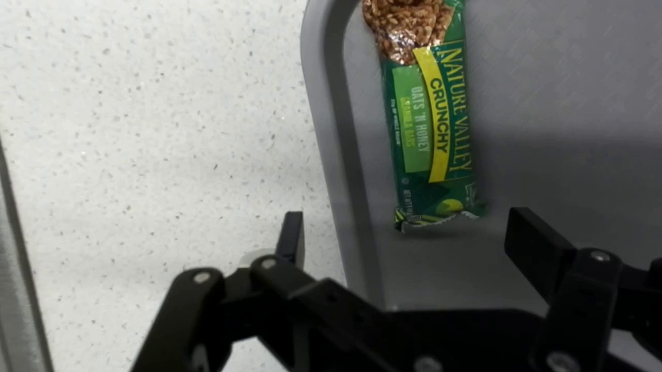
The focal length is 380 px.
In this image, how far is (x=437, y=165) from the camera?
19.1cm

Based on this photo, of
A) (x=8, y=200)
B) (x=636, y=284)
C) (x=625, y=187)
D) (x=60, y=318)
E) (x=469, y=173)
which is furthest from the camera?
(x=60, y=318)

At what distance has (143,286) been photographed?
255 millimetres

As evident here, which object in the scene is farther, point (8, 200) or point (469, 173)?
point (8, 200)

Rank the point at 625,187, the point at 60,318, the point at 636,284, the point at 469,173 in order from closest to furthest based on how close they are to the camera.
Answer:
the point at 636,284 < the point at 469,173 < the point at 625,187 < the point at 60,318

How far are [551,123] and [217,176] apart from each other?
0.193 m

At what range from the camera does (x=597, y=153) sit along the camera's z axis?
0.209 m

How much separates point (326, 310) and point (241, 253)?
0.554ft

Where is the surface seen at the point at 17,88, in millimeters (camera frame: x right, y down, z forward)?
(-183, -54, 219)

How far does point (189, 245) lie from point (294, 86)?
0.123m

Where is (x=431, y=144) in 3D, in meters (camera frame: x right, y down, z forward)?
(0.048, -0.018, 0.187)

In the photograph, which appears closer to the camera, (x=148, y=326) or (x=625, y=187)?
(x=625, y=187)

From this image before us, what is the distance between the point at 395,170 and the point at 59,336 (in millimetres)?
269

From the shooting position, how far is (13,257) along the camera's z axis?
0.251m

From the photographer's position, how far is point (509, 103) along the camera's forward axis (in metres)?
0.204

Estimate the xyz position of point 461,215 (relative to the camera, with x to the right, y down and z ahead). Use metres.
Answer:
(0.076, 0.020, 0.225)

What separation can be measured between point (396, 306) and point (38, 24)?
0.267 meters

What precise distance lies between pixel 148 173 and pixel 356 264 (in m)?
0.137

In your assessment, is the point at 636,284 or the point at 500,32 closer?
the point at 636,284

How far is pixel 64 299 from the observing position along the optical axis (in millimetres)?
262

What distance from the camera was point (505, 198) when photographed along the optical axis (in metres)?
0.220

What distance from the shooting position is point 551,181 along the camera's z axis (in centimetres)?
21.5

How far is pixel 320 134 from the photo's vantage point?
200mm
